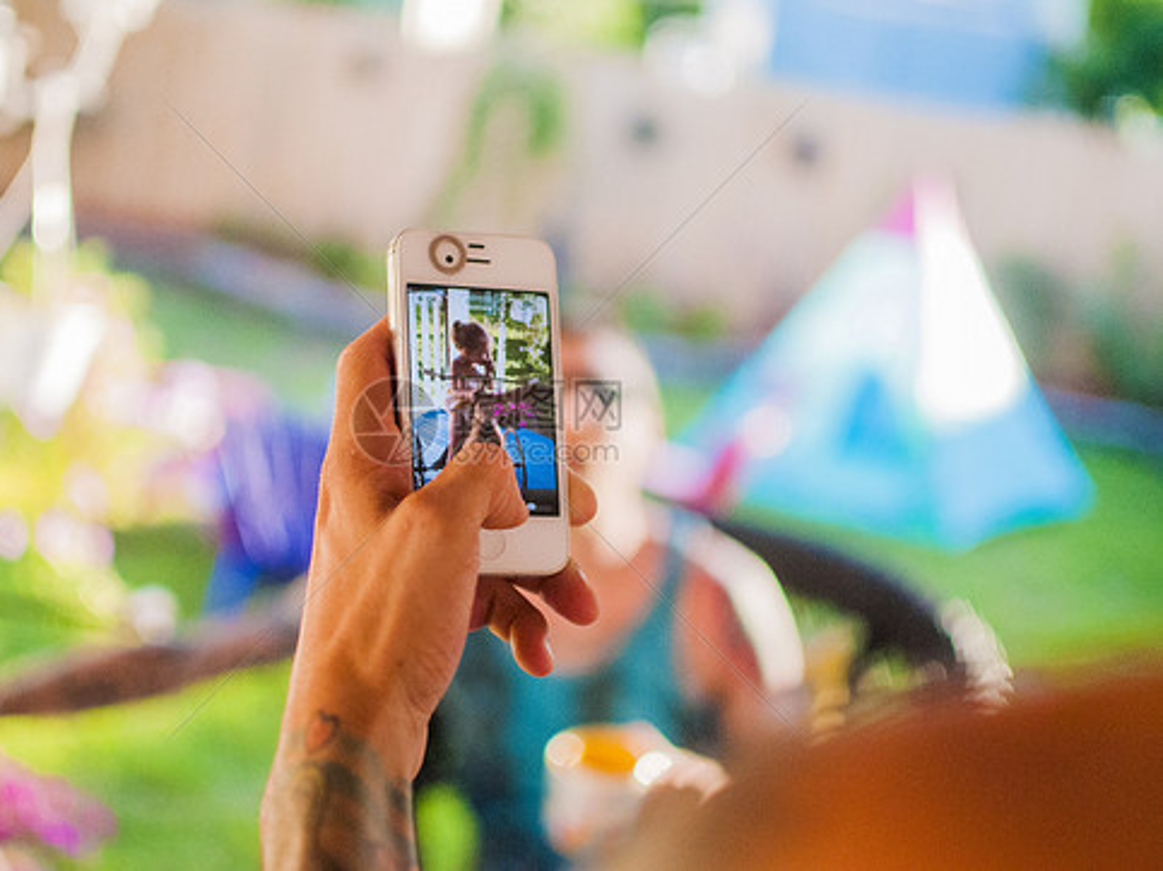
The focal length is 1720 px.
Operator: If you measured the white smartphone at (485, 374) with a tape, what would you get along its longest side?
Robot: close to 5 inches
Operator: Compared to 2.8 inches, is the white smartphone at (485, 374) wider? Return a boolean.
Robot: False
